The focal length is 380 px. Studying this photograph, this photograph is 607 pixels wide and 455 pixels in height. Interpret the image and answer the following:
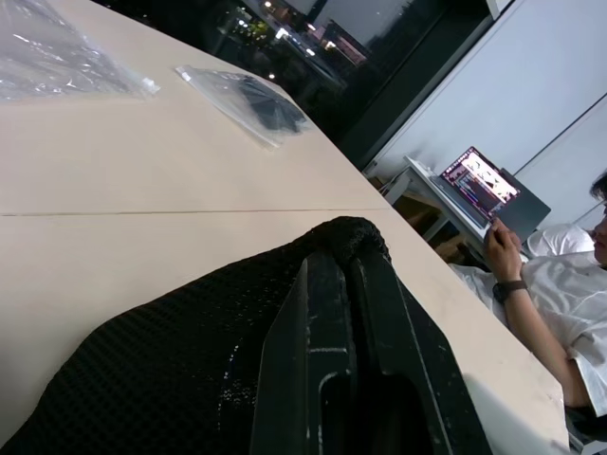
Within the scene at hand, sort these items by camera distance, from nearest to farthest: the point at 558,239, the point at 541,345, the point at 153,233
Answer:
the point at 153,233 < the point at 541,345 < the point at 558,239

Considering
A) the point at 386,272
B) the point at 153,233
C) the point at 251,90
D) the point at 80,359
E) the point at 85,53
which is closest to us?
the point at 386,272

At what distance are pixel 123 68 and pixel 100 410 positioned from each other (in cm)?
39.8

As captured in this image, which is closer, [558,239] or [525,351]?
[525,351]

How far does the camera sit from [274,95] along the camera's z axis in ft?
2.082

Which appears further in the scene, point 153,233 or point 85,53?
point 85,53

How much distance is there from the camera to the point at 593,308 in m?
0.895

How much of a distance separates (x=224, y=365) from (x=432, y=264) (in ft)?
2.007

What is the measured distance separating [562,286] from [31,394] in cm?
110.2

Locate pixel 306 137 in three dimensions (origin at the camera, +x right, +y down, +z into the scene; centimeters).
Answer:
(0.7, -16.2, 66.7)

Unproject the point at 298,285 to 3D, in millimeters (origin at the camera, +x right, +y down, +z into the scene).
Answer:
(-1, 11, 75)

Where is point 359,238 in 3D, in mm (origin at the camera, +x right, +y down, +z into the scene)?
(13, 2, 87)

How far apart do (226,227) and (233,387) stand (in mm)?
253

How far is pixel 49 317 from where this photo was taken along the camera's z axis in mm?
180

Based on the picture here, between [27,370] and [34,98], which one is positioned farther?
[34,98]

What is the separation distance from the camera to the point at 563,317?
0.902 metres

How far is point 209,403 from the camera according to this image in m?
0.086

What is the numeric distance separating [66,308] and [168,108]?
28.7 cm

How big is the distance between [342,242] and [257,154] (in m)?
0.415

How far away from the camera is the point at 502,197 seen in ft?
4.881

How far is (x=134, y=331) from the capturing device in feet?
0.454

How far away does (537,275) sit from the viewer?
967mm

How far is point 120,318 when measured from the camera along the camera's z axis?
0.508 ft
